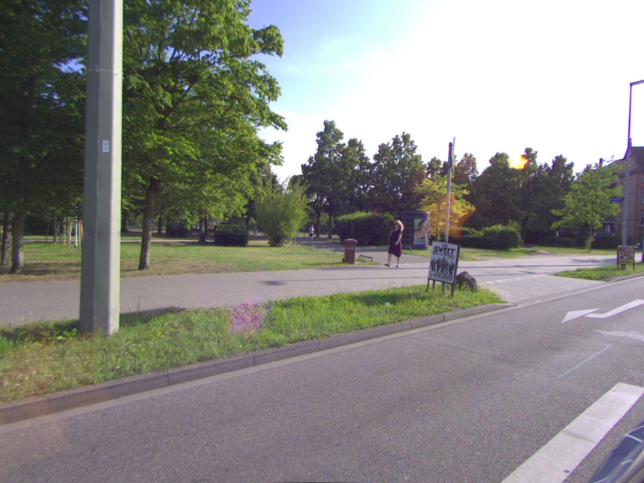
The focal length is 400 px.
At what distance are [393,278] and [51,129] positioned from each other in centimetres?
886

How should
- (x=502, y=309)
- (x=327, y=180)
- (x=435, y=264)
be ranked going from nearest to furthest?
(x=502, y=309) < (x=435, y=264) < (x=327, y=180)

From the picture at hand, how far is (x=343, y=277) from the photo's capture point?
36.0 feet

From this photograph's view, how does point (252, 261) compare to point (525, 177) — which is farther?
point (525, 177)

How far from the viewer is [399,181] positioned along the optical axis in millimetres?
50301

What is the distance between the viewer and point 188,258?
15505 millimetres

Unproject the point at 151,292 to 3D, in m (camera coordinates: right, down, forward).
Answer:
(-3.28, 0.93, 7.62)

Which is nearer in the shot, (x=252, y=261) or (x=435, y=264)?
(x=435, y=264)

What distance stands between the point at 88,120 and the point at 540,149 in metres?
62.2

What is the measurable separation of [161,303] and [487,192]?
2097 inches

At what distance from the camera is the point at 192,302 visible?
6.71 m

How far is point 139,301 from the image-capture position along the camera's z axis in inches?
266

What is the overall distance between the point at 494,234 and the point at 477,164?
68.6 feet

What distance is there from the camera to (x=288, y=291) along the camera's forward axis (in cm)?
850

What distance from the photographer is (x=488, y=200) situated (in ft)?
167

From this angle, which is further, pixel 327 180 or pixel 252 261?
pixel 327 180

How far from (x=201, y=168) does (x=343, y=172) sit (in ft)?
113

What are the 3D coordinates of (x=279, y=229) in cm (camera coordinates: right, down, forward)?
(-309, -81, 2859)

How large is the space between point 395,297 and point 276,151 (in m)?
6.79

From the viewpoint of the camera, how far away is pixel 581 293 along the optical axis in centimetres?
1106

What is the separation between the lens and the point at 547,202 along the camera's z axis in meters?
54.2

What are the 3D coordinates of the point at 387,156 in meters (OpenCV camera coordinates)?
(9.29, -11.64, 57.07)

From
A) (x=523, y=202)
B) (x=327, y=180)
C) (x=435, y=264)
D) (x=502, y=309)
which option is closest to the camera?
(x=502, y=309)
